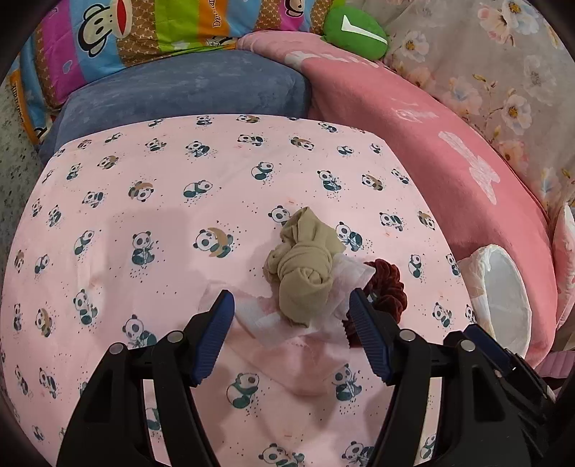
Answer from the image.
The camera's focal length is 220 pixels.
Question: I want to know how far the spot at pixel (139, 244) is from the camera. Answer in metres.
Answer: 0.172 metres

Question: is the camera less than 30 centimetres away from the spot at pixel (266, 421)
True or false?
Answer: true

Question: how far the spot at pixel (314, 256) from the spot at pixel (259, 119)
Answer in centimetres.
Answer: 26.9 centimetres

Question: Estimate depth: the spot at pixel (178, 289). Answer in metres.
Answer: 0.163 metres

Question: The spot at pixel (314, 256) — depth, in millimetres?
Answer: 151 millimetres

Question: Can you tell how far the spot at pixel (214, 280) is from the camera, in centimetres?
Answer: 17.5 centimetres

